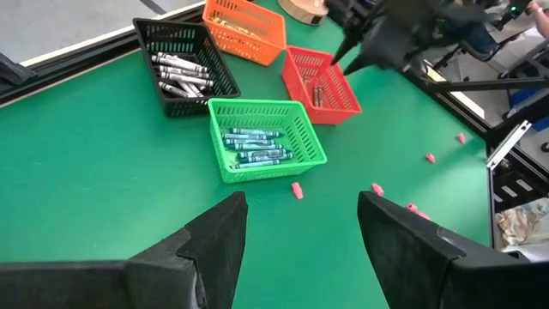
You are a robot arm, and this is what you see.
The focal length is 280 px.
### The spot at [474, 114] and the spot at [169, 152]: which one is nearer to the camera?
The spot at [169, 152]

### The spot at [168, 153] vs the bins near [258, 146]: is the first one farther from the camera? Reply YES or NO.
NO

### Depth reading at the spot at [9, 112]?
317 mm

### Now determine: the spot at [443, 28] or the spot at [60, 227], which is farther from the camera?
The spot at [443, 28]

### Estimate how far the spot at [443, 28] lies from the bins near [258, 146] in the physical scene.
286 mm

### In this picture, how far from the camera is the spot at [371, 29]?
378 mm

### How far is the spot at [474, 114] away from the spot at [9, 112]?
1046 mm

